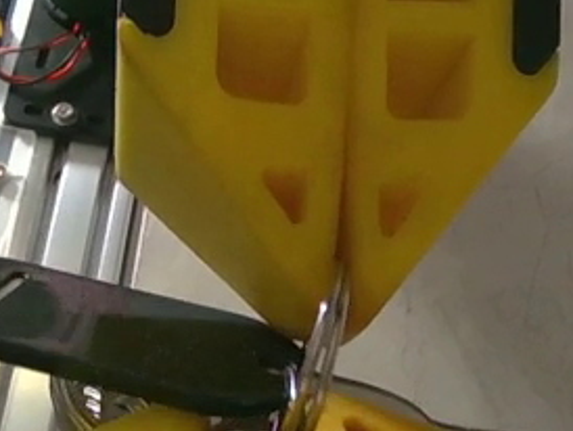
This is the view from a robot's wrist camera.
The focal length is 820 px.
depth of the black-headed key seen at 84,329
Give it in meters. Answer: Depth: 0.094 meters.
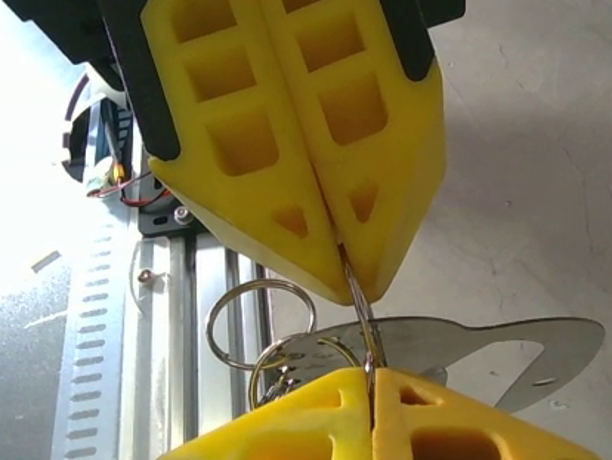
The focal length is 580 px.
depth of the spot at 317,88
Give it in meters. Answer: Depth: 0.092 meters.
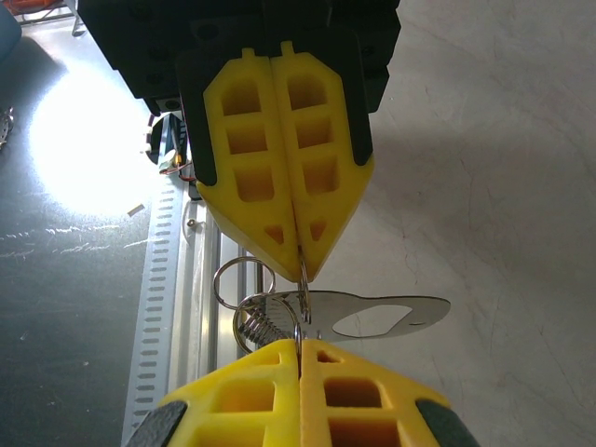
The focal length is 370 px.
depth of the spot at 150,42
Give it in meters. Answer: Depth: 0.112 meters.
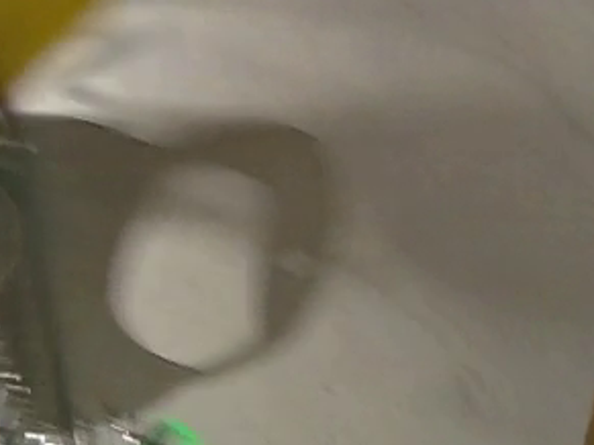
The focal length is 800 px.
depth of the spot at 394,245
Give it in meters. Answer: Depth: 0.488 meters.
